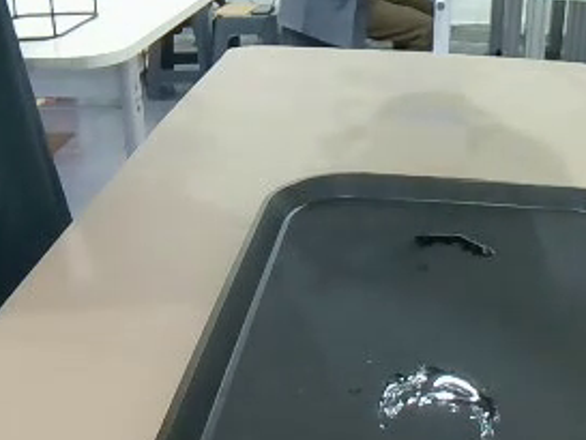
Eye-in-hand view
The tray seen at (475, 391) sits 35.3cm from the camera.
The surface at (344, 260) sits 46.4cm from the camera.
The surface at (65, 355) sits 38.7cm from the camera.
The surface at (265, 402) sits 35.1cm from the camera.
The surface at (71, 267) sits 46.6cm from the camera.
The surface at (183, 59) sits 324.9cm from the camera.
